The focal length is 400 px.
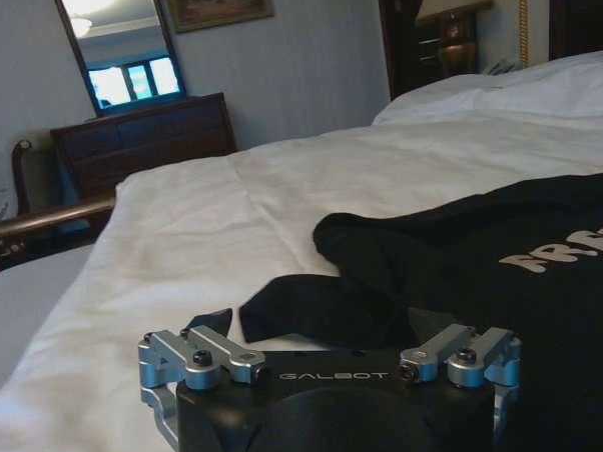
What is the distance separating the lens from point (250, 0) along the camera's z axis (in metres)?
3.117

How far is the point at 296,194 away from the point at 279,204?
0.055 m

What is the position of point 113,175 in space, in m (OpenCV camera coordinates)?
(-1.289, -0.348, 2.701)

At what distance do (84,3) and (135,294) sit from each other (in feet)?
10.390

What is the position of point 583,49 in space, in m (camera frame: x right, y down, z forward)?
(1.332, -0.836, 1.860)

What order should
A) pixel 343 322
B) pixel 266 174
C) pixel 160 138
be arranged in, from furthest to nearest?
pixel 160 138
pixel 266 174
pixel 343 322

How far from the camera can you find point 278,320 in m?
0.295

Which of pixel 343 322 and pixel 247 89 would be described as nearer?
pixel 343 322

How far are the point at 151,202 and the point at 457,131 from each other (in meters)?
0.721

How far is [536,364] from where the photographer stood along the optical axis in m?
0.232

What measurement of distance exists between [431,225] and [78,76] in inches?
126.96

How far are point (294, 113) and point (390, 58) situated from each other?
3.153 ft

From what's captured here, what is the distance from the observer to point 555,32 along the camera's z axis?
1.921 meters

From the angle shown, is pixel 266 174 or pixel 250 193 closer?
pixel 250 193

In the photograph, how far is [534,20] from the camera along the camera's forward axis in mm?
2075

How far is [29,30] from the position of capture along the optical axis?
8.980 ft

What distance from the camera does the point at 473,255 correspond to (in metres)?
0.391

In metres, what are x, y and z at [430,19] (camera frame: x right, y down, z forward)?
(0.751, -1.209, 2.299)

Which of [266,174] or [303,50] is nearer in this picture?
[266,174]

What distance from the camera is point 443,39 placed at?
2420 millimetres

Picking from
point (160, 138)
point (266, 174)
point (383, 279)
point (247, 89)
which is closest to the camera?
point (383, 279)

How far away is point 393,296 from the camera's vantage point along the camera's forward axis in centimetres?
28.9

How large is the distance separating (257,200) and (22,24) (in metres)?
3.077
